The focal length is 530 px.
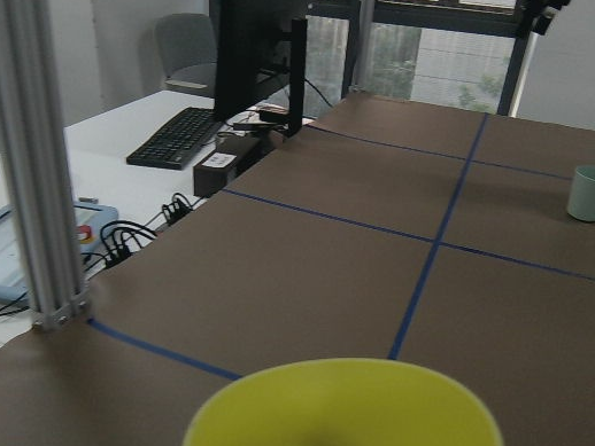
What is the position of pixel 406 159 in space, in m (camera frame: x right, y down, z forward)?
(0.236, -0.137, 1.161)

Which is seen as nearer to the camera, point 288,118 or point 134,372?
point 134,372

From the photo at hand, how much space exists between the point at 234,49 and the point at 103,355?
780 mm

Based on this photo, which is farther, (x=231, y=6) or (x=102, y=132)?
(x=102, y=132)

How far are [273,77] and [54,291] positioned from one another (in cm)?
94.5

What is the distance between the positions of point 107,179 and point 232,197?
14.56 inches

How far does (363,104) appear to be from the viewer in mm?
1502

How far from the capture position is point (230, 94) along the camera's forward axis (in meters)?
1.205

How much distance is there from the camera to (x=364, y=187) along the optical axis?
3.363 ft

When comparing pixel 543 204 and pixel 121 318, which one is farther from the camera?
pixel 543 204

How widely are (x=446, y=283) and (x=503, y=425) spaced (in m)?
0.249

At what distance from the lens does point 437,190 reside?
1.029 metres

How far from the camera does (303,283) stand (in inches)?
28.93

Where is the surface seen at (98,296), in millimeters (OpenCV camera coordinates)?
(-255, 94, 682)

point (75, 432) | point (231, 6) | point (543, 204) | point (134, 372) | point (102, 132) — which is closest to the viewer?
point (75, 432)

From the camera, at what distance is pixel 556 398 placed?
22.61 inches

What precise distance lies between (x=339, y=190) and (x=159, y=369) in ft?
1.742

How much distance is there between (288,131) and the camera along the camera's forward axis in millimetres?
1424

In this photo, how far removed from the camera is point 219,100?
3.838 feet

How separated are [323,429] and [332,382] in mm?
16

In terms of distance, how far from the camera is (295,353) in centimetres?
61.2

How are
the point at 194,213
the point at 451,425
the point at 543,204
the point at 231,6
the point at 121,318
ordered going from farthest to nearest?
the point at 231,6
the point at 543,204
the point at 194,213
the point at 121,318
the point at 451,425

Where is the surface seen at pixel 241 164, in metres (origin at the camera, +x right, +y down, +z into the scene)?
(-0.125, -0.131, 1.201)
